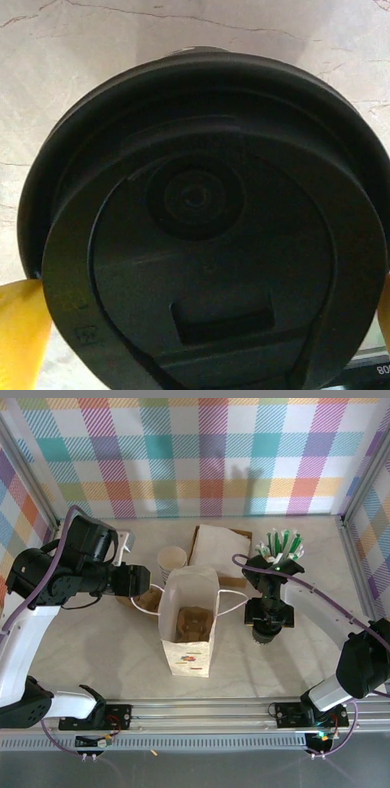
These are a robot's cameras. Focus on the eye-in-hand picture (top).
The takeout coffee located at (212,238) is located 20 mm from the end effector's fingertips.
